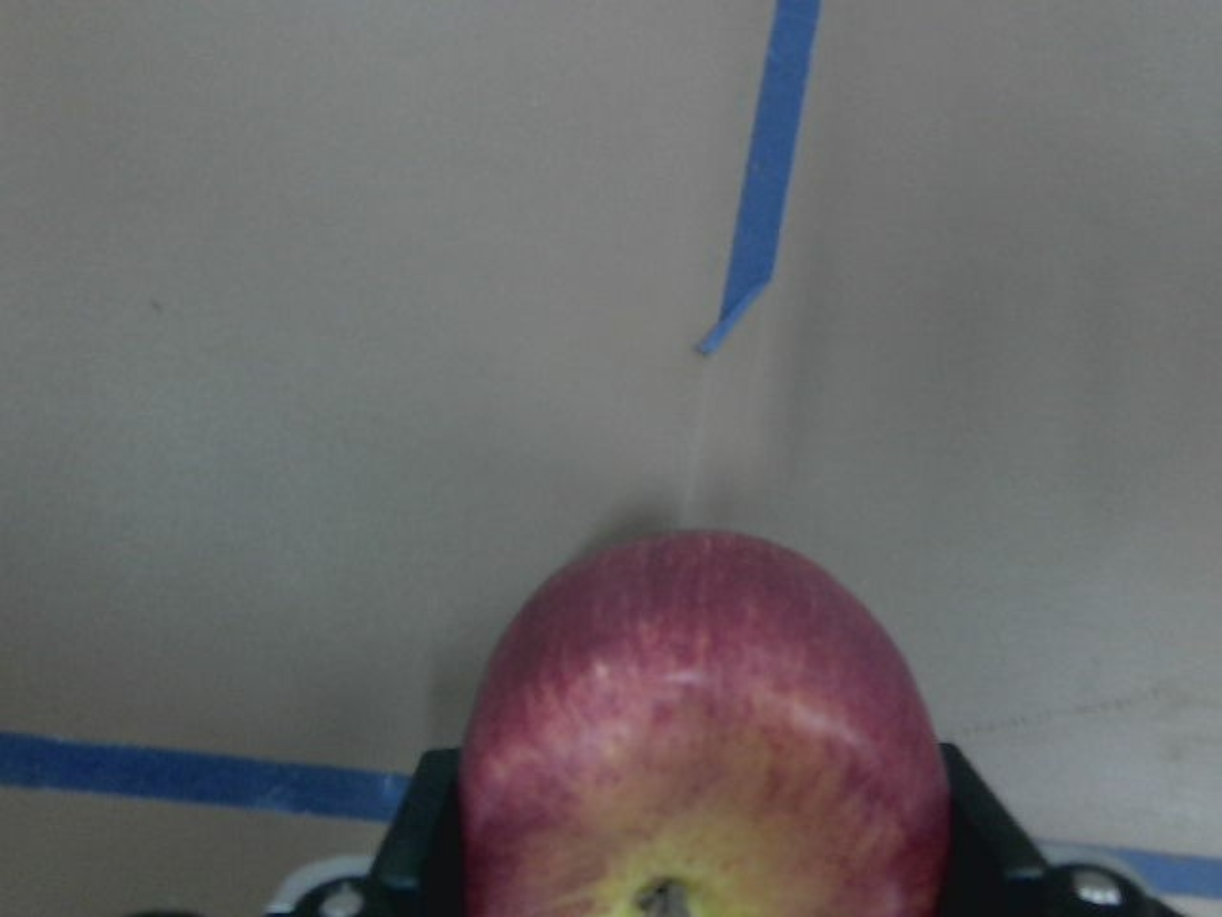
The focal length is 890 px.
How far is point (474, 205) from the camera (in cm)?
17.8
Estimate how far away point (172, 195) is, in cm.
17.0
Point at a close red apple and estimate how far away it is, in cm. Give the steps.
Pixel: (701, 744)
Edges: (470, 724), (928, 724)
Size in pixels = 928 - 470 = 458 px
Real size ≈ 7.1 cm
Depth = focal length · real size / size in pixels = 890 · 7.1 / 458 = 13.8 cm
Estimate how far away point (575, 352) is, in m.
0.181
